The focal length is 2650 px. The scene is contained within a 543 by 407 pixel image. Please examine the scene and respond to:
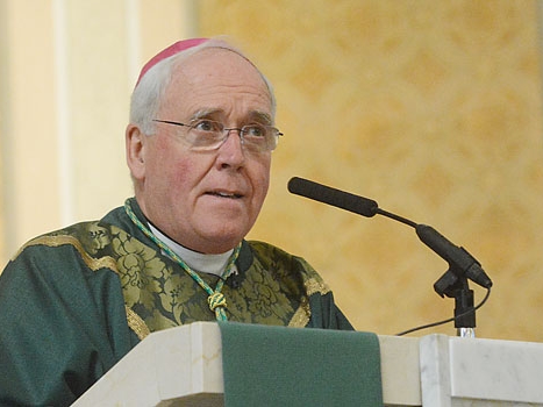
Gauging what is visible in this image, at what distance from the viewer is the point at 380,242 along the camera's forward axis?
12.9 metres

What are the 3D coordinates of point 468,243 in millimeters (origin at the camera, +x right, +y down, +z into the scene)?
(952, 194, 12878)

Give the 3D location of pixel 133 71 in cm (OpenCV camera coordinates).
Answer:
(-65, -62, 1240)

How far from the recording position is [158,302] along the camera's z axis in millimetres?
7239

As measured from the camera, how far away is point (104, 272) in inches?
278

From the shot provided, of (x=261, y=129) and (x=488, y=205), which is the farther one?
(x=488, y=205)

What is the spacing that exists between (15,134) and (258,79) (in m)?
4.70

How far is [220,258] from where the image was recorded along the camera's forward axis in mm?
7690

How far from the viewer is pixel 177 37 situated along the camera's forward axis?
12.6m

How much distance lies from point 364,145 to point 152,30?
4.08ft

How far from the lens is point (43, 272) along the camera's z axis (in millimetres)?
6885

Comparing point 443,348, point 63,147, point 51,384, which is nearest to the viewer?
point 443,348

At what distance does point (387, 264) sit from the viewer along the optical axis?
12827mm

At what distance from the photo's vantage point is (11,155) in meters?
12.1

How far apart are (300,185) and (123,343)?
0.61m

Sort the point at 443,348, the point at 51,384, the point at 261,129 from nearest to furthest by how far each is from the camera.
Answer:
the point at 443,348 < the point at 51,384 < the point at 261,129

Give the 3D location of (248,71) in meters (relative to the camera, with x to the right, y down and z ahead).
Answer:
(-0.07, -0.38, 7.60)

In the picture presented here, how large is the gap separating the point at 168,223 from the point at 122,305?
619 mm

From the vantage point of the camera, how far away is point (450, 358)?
16.4ft

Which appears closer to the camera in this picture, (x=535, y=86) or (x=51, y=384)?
(x=51, y=384)

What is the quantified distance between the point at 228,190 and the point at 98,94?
5.13 m

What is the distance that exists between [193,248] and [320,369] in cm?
275

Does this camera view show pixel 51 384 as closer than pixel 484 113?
Yes
